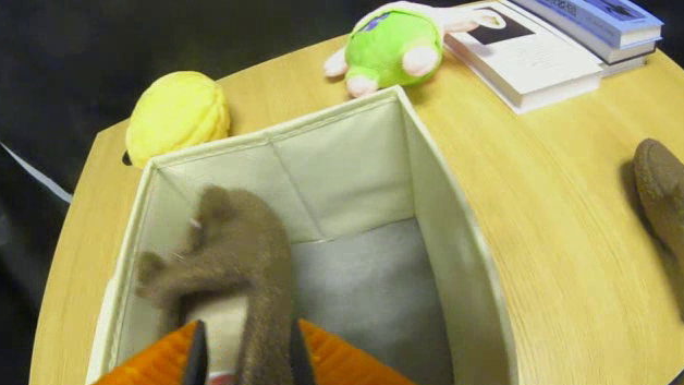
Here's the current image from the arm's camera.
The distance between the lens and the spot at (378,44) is 39.3 centimeters.
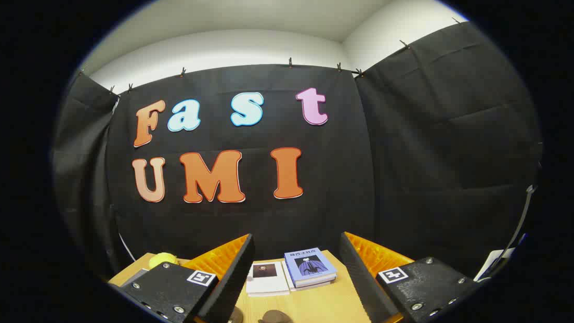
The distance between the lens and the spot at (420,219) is 61.8 centimeters.
